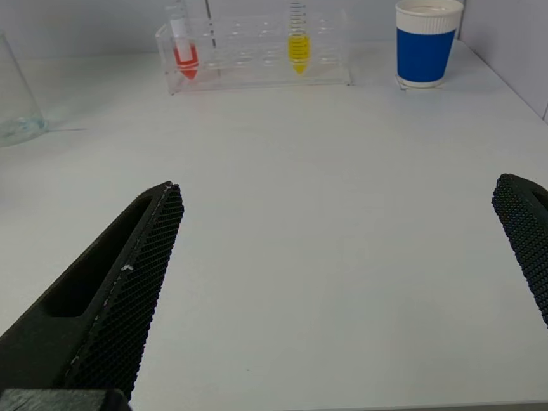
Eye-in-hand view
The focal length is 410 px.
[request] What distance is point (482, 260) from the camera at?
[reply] It's roughly 27.9 cm from the lens.
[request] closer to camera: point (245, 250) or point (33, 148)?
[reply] Point (245, 250).
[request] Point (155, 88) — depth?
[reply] It's 56.9 cm away.
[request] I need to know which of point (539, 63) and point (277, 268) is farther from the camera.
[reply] Point (539, 63) is the farther one.
